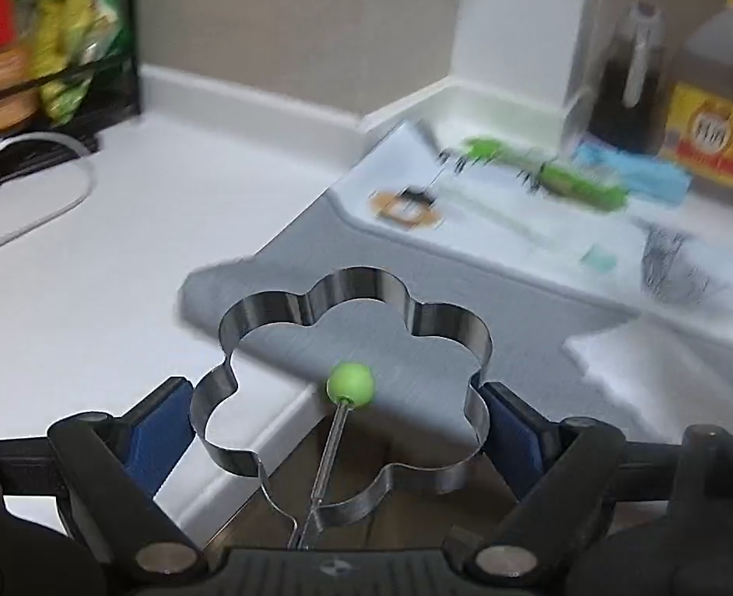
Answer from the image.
The scene depth at the point at [528, 517] is 7.2 cm.
The scene depth at the point at [702, 72] is 56.2 cm.
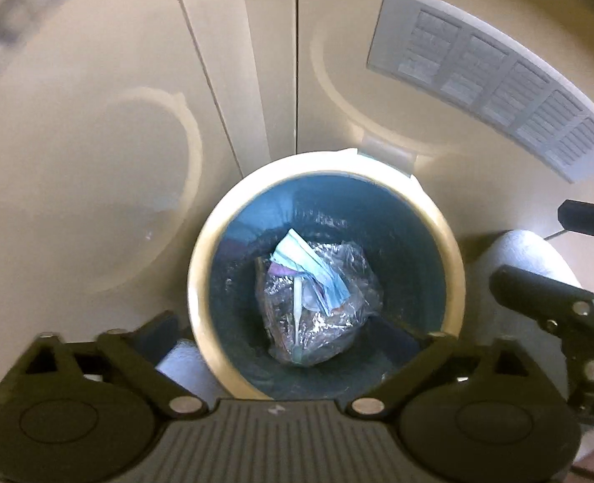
The scene depth at the point at [33, 175] is 10.2 cm.
The scene depth at the point at [514, 54] is 14.8 cm.
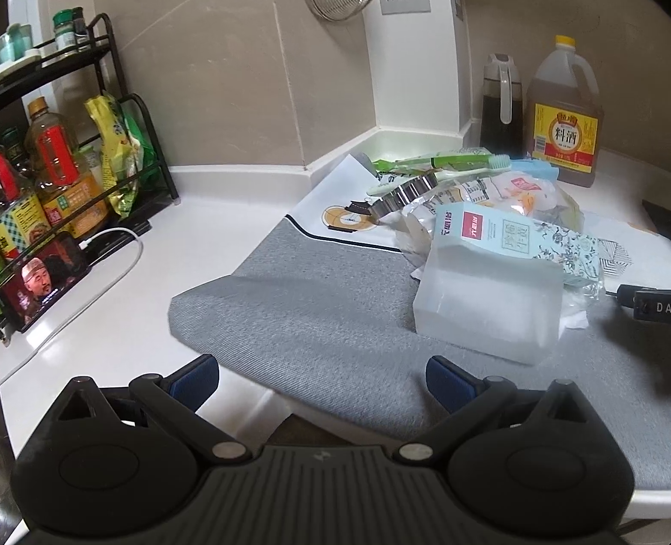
The scene depth at the point at [157, 271] is 35.6 cm.
The scene depth at the point at [201, 76] is 36.1 cm.
